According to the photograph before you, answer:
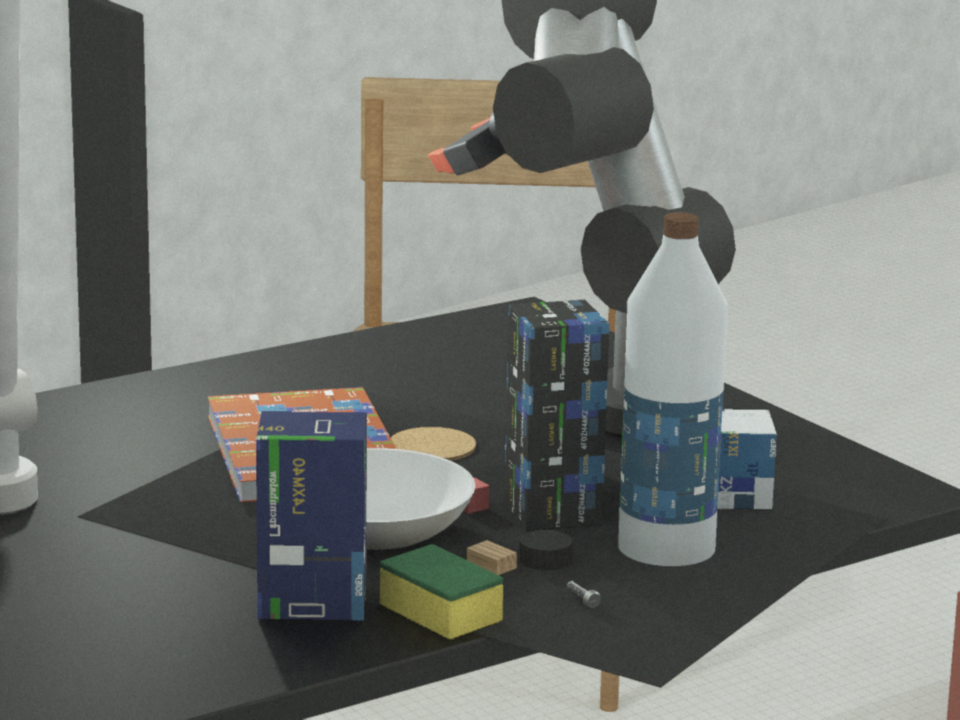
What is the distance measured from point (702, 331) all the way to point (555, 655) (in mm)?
318

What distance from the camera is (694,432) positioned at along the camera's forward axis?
231.1 centimetres

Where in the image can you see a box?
[311,515]

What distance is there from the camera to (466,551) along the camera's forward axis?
237.3 cm

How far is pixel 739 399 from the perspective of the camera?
2.768 meters

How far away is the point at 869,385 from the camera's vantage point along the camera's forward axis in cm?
525.6

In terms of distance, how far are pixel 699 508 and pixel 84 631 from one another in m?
0.552

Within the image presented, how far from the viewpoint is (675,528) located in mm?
2338

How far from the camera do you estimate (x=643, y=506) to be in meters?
2.340

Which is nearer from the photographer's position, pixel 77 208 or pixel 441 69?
pixel 77 208

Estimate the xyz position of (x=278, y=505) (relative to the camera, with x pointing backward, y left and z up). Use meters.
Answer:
(-2.194, 0.168, -0.121)

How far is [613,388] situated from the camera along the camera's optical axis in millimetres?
2690

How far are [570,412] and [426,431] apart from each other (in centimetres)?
29.1

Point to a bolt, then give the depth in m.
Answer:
(586, 595), 2.256 m

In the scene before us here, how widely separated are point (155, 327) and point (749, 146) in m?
1.739

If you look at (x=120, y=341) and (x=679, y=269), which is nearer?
(x=679, y=269)

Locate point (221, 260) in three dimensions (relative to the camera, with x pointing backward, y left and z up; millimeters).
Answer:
(-5215, 512, 197)

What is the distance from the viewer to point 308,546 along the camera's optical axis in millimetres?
2206
